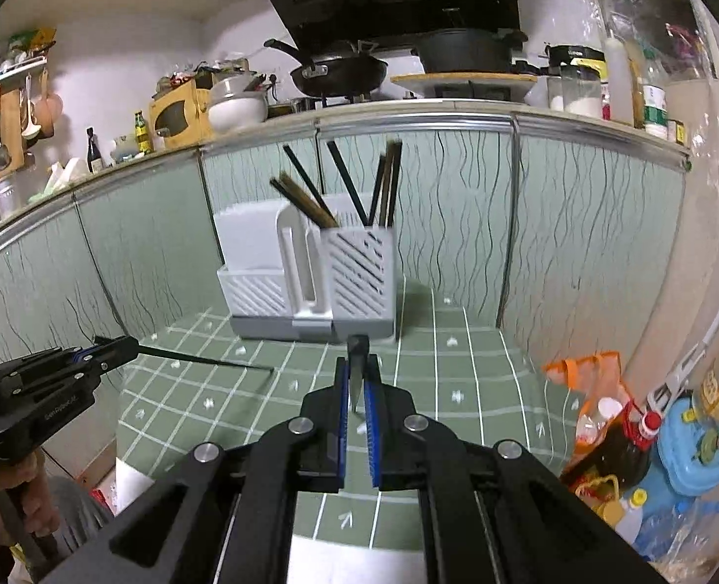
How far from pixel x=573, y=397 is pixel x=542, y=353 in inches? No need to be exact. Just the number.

16

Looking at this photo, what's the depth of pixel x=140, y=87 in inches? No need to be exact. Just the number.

35

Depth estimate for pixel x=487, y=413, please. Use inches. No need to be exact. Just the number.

11

